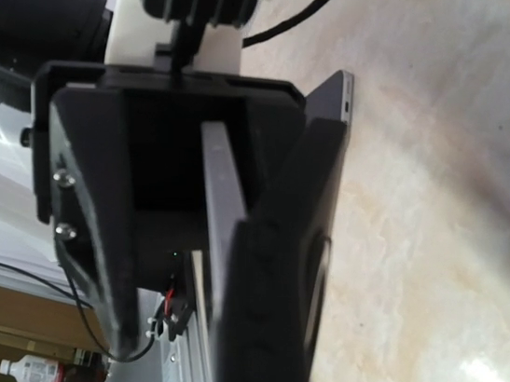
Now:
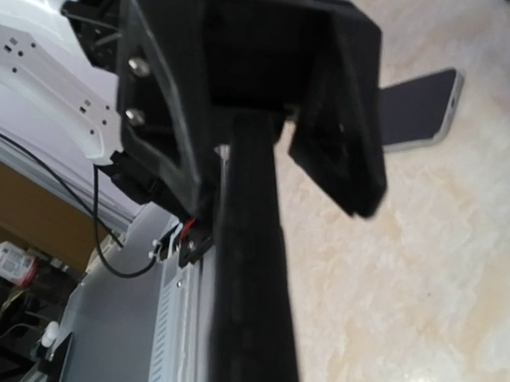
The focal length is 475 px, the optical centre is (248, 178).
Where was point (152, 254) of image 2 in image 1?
[149, 333]
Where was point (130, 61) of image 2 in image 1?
moved
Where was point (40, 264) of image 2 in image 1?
[65, 367]
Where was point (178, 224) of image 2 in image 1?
[163, 297]
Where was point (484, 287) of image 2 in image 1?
[407, 306]
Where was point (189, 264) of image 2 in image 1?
[177, 336]
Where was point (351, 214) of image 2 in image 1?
moved
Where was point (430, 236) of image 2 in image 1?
[352, 259]
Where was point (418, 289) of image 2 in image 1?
[351, 321]
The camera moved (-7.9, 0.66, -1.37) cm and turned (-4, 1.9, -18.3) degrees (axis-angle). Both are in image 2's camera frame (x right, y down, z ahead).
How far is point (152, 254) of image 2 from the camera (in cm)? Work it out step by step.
Match in image 1: (149, 333)
Lens distortion: too large to triangulate
Depth ≈ 66.7 cm
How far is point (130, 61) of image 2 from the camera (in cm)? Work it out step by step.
Match in image 1: it moved, so can't triangulate
Depth ≈ 16.6 cm
